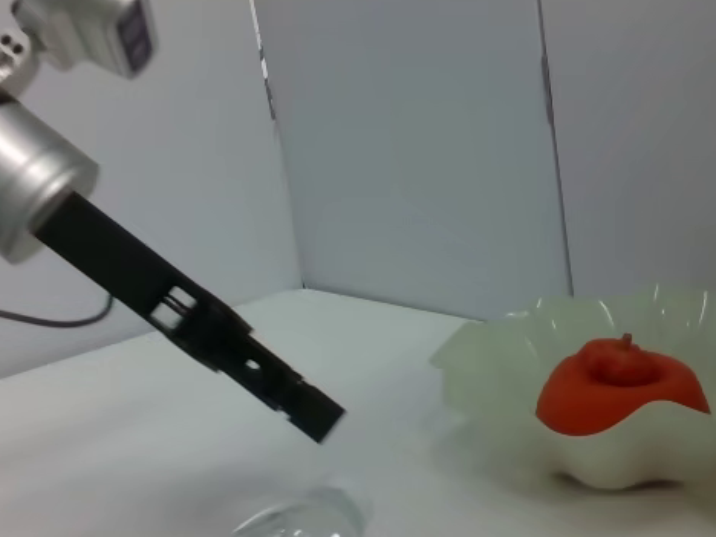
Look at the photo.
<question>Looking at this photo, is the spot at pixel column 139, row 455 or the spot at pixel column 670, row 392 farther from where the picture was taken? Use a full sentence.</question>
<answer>Between the spot at pixel column 139, row 455 and the spot at pixel column 670, row 392, the object deeper in the scene is the spot at pixel column 139, row 455.</answer>
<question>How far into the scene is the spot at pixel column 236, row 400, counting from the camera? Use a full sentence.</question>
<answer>From the look of it, the spot at pixel column 236, row 400 is 684 mm from the camera.</answer>
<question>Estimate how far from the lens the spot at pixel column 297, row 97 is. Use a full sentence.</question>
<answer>The camera depth at the spot at pixel column 297, row 97 is 908 mm.</answer>
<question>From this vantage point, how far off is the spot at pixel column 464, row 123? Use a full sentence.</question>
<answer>The camera is separated from the spot at pixel column 464, row 123 by 719 mm.</answer>
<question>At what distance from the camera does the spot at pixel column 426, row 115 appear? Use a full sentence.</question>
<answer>The camera's distance to the spot at pixel column 426, row 115 comes out to 755 mm.</answer>
